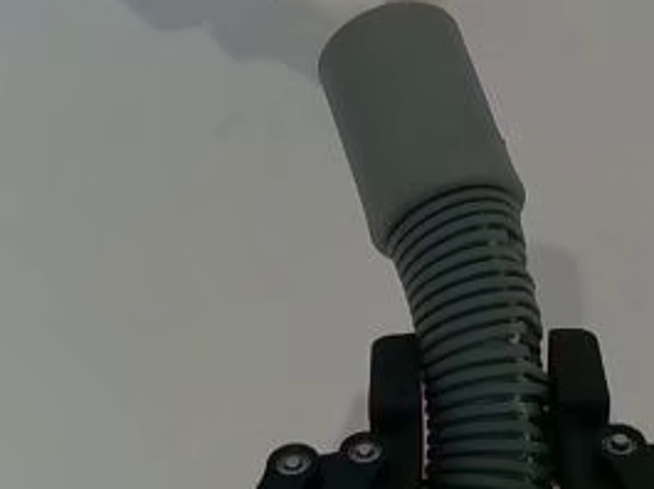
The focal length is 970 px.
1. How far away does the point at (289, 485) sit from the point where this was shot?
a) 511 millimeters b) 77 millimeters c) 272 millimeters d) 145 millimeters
d
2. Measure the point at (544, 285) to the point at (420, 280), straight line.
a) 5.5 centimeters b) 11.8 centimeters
b
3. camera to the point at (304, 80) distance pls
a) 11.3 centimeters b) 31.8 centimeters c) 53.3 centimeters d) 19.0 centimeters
b
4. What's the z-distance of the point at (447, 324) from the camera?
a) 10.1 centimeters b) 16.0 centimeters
b
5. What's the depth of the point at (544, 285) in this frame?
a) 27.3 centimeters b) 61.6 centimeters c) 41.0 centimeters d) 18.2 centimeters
a
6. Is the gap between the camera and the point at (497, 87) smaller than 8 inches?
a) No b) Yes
a
